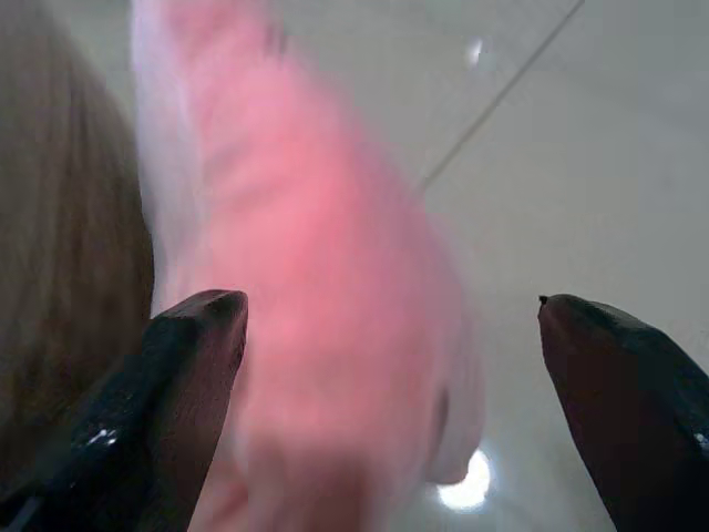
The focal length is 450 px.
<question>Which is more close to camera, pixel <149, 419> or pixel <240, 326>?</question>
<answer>Pixel <149, 419>.</answer>
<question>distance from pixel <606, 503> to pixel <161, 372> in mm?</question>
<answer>Approx. 79 millimetres.</answer>
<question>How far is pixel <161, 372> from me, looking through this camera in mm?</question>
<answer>Approx. 66 millimetres.</answer>
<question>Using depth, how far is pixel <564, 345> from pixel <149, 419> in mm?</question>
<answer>Approx. 78 millimetres.</answer>
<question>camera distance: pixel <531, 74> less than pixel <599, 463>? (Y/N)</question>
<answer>N.</answer>
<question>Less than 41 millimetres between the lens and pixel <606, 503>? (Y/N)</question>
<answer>N.</answer>
